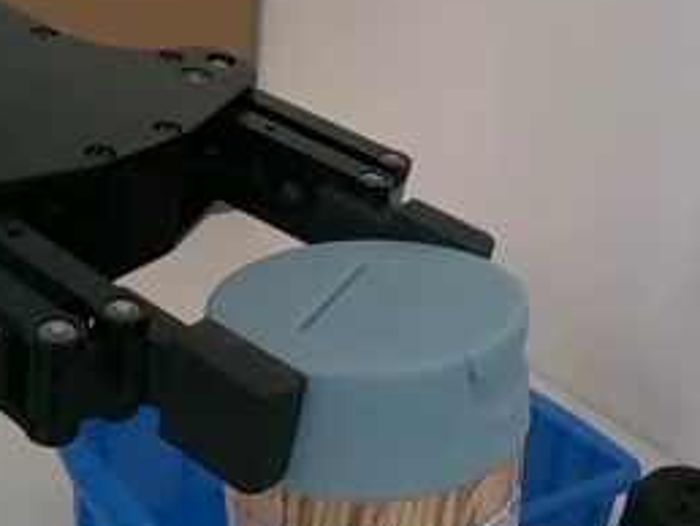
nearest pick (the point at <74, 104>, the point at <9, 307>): The point at <9, 307>.
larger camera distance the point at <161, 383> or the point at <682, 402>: The point at <682, 402>.
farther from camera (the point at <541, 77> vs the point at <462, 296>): The point at <541, 77>.
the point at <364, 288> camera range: 17 centimetres.
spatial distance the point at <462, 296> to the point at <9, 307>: 7 centimetres.
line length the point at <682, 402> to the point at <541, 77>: 22 centimetres.
